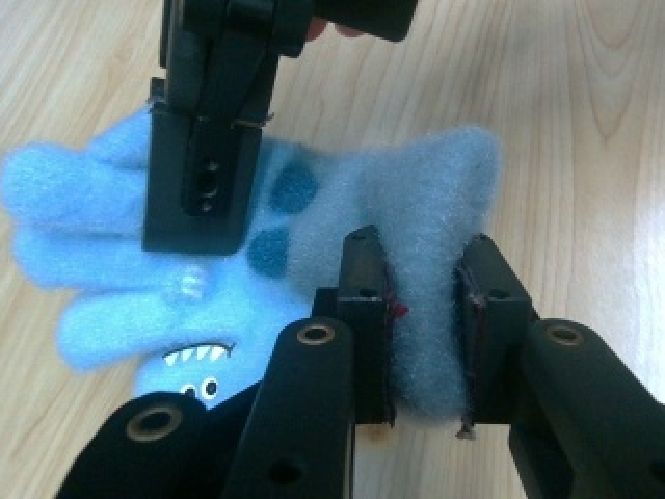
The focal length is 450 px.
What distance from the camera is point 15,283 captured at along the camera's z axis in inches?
9.94

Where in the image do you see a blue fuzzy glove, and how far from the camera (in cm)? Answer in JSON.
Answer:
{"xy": [242, 258], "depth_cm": 12.2}

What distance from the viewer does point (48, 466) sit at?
19.9 cm

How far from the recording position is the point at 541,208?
0.543 feet

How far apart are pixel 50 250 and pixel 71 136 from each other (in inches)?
7.78

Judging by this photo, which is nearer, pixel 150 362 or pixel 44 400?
pixel 150 362

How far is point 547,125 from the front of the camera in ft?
0.583

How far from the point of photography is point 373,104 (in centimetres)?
21.4

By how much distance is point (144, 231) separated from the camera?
0.377 ft

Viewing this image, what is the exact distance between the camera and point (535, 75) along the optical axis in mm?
189

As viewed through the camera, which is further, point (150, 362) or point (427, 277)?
point (150, 362)

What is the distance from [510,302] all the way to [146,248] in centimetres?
8.9

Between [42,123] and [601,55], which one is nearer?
[601,55]

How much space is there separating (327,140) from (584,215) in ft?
0.385

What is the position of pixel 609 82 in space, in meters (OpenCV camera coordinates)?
(0.114, -0.069, 0.175)

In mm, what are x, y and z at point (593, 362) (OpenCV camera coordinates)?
(37, 16, 61)

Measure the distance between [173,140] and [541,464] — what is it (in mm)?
95

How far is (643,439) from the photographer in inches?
1.87
